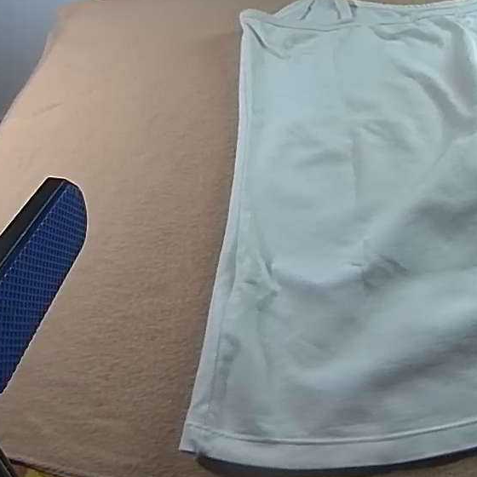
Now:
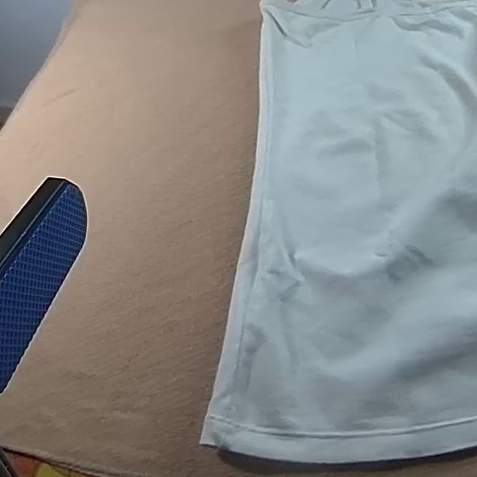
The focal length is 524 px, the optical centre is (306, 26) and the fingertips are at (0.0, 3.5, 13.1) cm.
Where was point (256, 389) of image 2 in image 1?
[233, 397]
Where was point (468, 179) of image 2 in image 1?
[442, 188]
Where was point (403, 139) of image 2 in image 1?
[379, 149]
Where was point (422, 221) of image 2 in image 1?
[396, 230]
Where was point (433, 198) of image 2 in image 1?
[408, 207]
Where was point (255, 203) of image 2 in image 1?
[232, 214]
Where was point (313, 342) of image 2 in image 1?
[288, 351]
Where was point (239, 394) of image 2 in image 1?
[216, 402]
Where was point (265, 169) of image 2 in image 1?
[243, 180]
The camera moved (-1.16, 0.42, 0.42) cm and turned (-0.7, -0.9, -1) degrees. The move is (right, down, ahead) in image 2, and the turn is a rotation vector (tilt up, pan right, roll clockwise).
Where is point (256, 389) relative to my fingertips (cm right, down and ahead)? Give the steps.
Match in image 1: (233, 397)
Lens distortion: too large to triangulate
Depth: about 20.3 cm
Right of the camera: about -2.3 cm
Down from the camera: about 17.1 cm
From the fingertips = (right, down, depth) - fingertips = (-2.3, 17.1, 20.3) - (0.0, 3.5, 13.1) = (-2.3, 13.6, 7.2) cm
Is that point where the fingertips would close? no
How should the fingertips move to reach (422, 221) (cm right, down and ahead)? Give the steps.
Match in image 1: (396, 230)
Lens distortion: too large to triangulate
Depth: about 28.0 cm
Right of the camera: about 6.6 cm
Down from the camera: about 11.1 cm
From the fingertips = (right, down, depth) - fingertips = (6.6, 11.1, 28.0) - (0.0, 3.5, 13.1) = (6.6, 7.6, 14.9) cm
Is that point where the fingertips would close? no
